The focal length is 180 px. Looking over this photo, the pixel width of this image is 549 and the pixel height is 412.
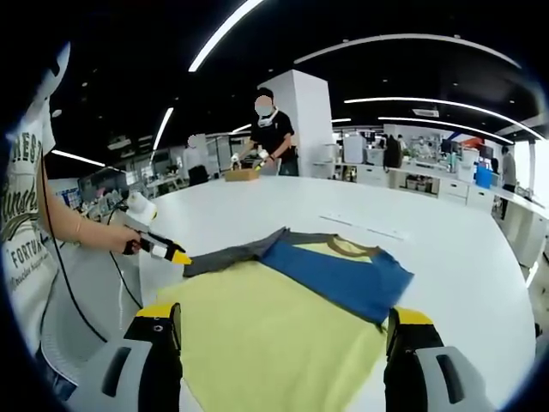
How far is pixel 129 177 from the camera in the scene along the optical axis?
4200 mm

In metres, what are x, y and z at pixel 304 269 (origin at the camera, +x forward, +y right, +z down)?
(0.342, 0.046, 0.092)

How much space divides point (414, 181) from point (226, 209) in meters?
4.720

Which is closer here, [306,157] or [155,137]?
[306,157]

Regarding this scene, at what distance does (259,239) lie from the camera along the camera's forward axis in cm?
48.7

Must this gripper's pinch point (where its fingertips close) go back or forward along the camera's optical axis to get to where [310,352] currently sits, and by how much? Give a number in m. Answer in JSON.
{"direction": "forward", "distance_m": 0.048}

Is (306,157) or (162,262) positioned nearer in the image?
(162,262)

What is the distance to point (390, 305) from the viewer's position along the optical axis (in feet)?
0.742

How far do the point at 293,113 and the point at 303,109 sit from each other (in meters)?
0.188

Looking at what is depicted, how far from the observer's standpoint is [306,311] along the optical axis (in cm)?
24.5

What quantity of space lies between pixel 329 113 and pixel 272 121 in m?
2.193

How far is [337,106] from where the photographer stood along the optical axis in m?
4.667

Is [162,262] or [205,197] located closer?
[162,262]

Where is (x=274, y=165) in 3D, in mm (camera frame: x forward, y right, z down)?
(1621, -58, -531)

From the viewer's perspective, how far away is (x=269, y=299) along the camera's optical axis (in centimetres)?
27.2

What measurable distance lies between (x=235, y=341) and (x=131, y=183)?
6402 mm

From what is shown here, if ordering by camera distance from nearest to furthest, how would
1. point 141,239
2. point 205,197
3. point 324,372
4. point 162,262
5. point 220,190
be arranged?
1. point 324,372
2. point 141,239
3. point 162,262
4. point 205,197
5. point 220,190

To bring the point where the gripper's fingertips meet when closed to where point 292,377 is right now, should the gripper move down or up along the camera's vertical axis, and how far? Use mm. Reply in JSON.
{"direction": "down", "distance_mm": 110}

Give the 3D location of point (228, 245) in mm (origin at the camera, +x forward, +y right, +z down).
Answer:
(465, -139, 62)

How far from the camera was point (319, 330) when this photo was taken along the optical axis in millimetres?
209

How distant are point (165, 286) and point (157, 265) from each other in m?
0.114

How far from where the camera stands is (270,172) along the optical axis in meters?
1.657

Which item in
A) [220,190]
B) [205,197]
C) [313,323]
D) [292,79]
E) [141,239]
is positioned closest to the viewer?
[313,323]

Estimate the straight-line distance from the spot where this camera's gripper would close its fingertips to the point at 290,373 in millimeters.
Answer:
111

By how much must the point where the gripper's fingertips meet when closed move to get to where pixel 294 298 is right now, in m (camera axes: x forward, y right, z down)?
(0.145, 0.010, 0.066)

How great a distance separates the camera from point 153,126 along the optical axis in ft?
12.021

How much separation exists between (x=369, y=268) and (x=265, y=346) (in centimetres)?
24.3
